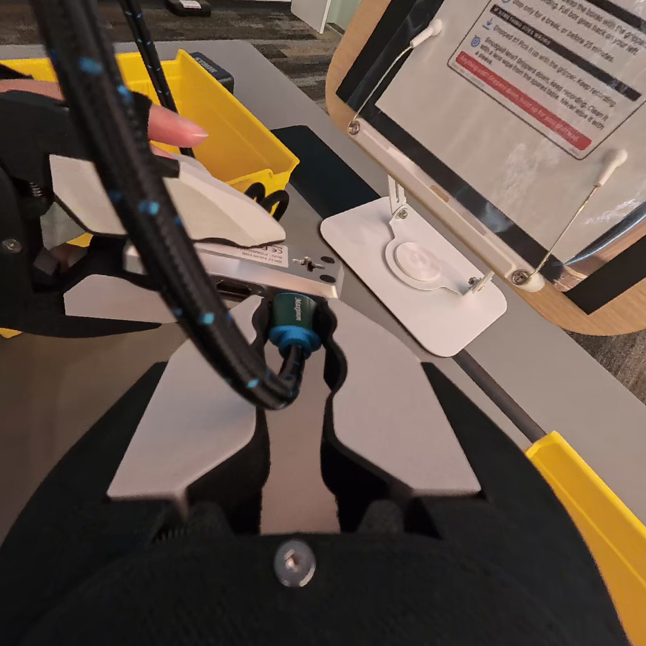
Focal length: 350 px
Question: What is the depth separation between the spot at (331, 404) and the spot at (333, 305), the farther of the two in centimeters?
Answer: 3.8 centimetres.

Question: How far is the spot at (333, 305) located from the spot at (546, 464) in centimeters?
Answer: 23.1 centimetres.

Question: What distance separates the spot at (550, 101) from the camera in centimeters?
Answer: 25.0 centimetres.

